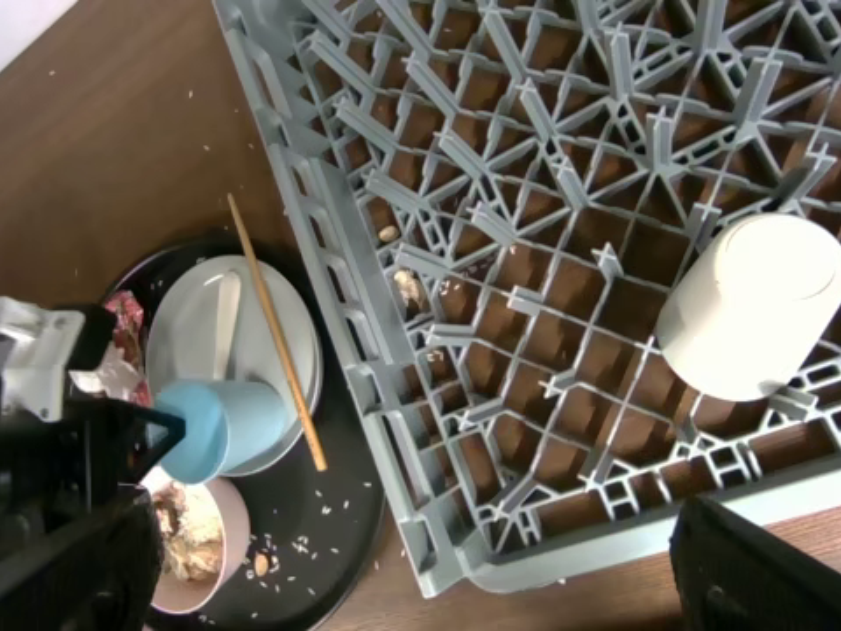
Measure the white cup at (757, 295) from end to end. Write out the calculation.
Actual size ≈ 10.3 cm
Edges: (696, 390), (807, 220)
Size in the image = √((807 − 696)² + (390 − 220)²) = 203 px
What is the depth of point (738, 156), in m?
0.347
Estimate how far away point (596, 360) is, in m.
0.377
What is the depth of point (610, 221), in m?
0.375
